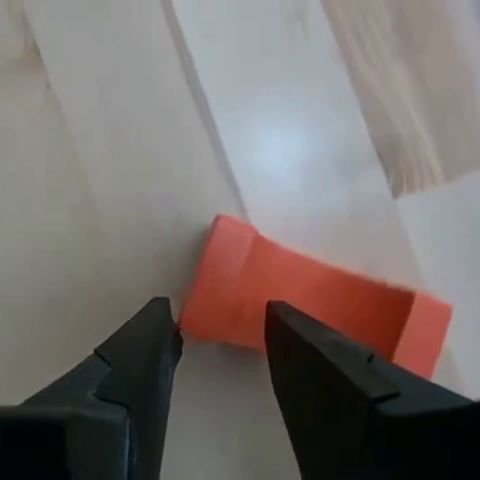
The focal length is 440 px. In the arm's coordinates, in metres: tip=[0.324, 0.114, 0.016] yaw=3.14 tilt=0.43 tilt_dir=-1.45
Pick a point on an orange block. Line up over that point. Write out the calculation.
Orange block: at (207, 300)
Where the gripper would land: (222, 316)
Error right in the image ≈ -0.004 m
Error up in the image ≈ 0.004 m
Image right, in the arm's axes = (cos(yaw), sin(yaw)) = (cos(3.14), sin(3.14)) = (-1.000, 0.002)
Image up, in the arm's axes = (-sin(yaw), cos(yaw)) = (-0.002, -1.000)
Move = error right × image right + error up × image up = -0.004 × (-1.000, 0.002) + 0.004 × (-0.002, -1.000) = (0.004, -0.004) m
Target = tip + move = (0.324, 0.114) + (0.004, -0.004) = (0.328, 0.110) m
Length of the move = √(0.004² + (-0.004)²) = 0.006 m
Lined up to begin with (within 0.02 m)? 0.006 < 0.02, so yes
